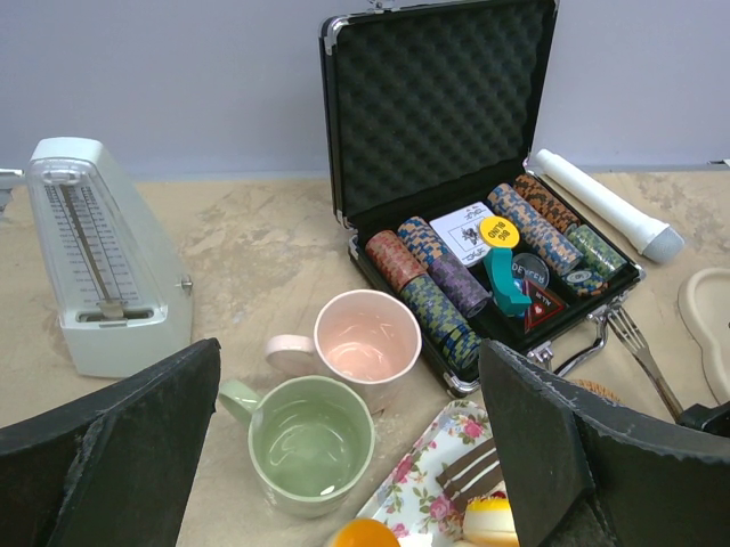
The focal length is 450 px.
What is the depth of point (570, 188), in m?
0.638
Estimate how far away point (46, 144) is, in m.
0.279
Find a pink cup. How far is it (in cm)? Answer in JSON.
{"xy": [367, 337], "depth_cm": 42.9}
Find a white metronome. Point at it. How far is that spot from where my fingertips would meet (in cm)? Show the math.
Where the fingertips would meet: at (347, 350), depth: about 14.8 cm
White metronome: at (97, 262), depth: about 32.1 cm
Ahead = object depth - fingertip depth = 32.1 - 14.8 = 17.3 cm
Right of the fingertips: about -19.2 cm
Down from the fingertips: about -3.5 cm
Straight-line distance = sqrt(ahead^2 + right^2 + down^2) = sqrt(17.3^2 + (-19.2)^2 + (-3.5)^2) = 26.1 cm
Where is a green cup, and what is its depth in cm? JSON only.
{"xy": [310, 440], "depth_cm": 37.8}
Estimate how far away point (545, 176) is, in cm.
66.5
